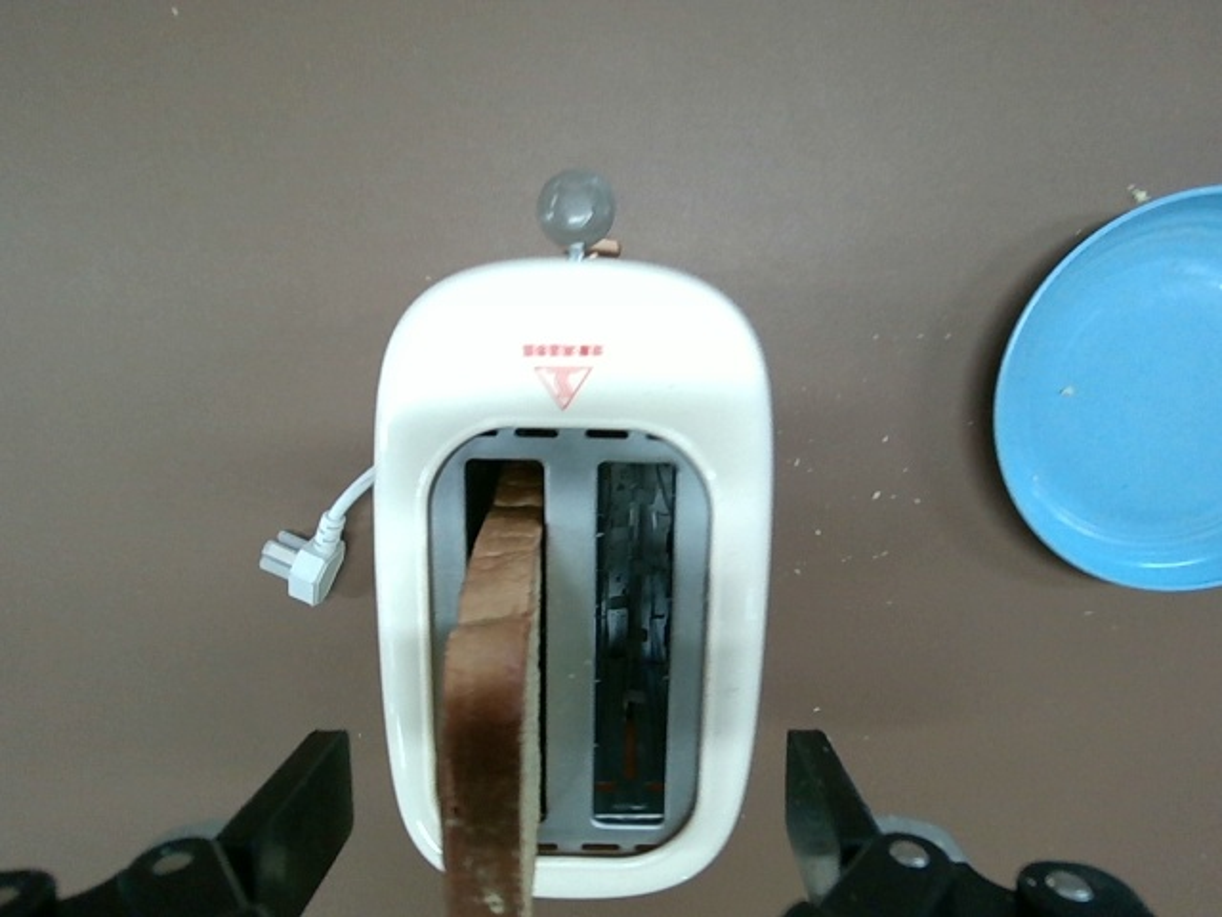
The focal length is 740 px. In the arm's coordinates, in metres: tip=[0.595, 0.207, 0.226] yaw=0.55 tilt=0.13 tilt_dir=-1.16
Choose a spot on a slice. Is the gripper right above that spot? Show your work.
Slice: at (499, 633)
Spot straight below the gripper: (590, 604)
Error right in the picture: about -0.019 m
Error up in the picture: about 0.017 m (measured in the arm's xy plane; from this camera angle, the point appears below the landing spot)
Picture right, in the arm's axes = (cos(yaw), sin(yaw)) = (cos(0.55), sin(0.55)) = (0.853, 0.523)
Picture up, in the arm's axes = (-sin(yaw), cos(yaw)) = (-0.523, 0.853)
Move = error right * picture right + error up * picture up = -0.019 * (0.853, 0.523) + 0.017 * (-0.523, 0.853) = (-0.025, 0.005) m
Target = tip + move = (0.595, 0.207) + (-0.025, 0.005) = (0.570, 0.212) m
Length of the move = sqrt((-0.025)^2 + 0.005^2) = 0.025 m
Lined up (within 0.02 m)? 0.025 >= 0.02, so no
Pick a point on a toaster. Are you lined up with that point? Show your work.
Toaster: at (573, 327)
Spot straight below the gripper: (590, 604)
Error right in the picture: about -0.003 m
Error up in the picture: about 0.089 m
Picture right, in the arm's axes = (cos(yaw), sin(yaw)) = (cos(0.55), sin(0.55)) = (0.853, 0.523)
Picture up, in the arm's axes = (-sin(yaw), cos(yaw)) = (-0.523, 0.853)
Move = error right * picture right + error up * picture up = -0.003 * (0.853, 0.523) + 0.089 * (-0.523, 0.853) = (-0.049, 0.074) m
Target = tip + move = (0.595, 0.207) + (-0.049, 0.074) = (0.546, 0.281) m
Length of the move = sqrt((-0.049)^2 + 0.074^2) = 0.089 m
Lined up (within 0.02 m)? 0.089 >= 0.02, so no
